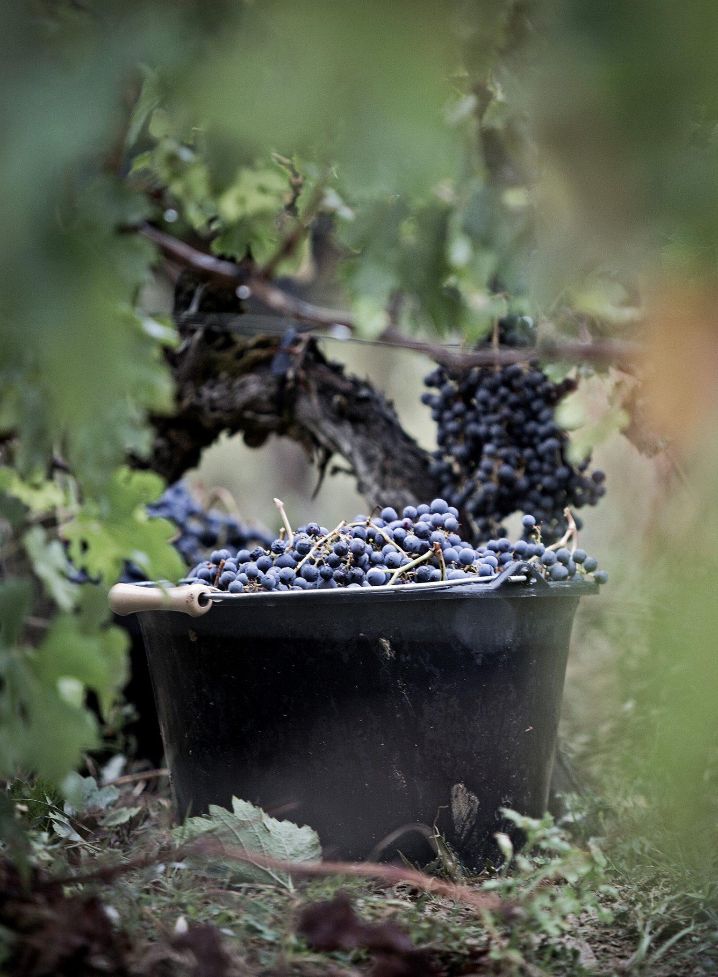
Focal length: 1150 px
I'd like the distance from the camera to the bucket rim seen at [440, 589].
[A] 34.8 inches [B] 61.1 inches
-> A
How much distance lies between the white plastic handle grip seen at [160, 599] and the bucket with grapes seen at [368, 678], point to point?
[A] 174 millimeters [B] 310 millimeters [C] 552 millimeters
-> A
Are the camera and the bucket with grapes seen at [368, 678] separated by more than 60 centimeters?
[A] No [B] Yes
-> B
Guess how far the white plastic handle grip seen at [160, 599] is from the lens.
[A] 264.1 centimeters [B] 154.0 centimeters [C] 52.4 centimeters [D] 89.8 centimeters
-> D
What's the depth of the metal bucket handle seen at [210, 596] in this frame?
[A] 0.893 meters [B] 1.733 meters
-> A
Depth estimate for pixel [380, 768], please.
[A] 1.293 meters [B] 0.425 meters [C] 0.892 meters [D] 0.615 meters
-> C
